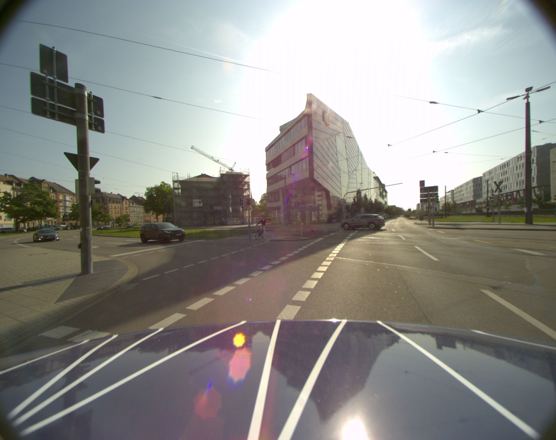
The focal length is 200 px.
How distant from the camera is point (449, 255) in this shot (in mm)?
7196

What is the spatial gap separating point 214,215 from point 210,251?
157ft

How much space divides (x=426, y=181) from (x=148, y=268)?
107ft

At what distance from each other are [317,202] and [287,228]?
1593 centimetres

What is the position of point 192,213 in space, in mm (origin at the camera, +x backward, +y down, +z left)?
(-54529, -2560, 24096)

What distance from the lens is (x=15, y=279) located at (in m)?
6.38

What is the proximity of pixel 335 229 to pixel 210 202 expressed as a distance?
136ft

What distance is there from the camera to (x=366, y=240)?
12.1 metres

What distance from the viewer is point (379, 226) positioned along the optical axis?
1880 centimetres

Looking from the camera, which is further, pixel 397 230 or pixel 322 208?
pixel 322 208

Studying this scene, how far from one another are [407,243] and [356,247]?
2947 millimetres

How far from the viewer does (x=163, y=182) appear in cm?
7623

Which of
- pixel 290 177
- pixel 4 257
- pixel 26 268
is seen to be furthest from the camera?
pixel 290 177

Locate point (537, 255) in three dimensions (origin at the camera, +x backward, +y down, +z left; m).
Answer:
(-6.62, 1.12, -8.74)

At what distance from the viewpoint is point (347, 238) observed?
1365cm

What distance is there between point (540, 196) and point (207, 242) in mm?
95656

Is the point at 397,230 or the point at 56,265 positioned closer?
the point at 56,265

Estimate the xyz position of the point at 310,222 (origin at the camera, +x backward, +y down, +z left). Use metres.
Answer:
(-41.40, -0.04, -6.71)

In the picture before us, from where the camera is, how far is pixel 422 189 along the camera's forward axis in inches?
1068

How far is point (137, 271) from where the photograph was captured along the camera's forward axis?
744 cm

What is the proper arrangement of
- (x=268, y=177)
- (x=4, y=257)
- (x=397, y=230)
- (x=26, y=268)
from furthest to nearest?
(x=268, y=177), (x=397, y=230), (x=4, y=257), (x=26, y=268)

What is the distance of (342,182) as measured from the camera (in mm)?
46563

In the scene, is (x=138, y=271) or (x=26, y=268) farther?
(x=26, y=268)
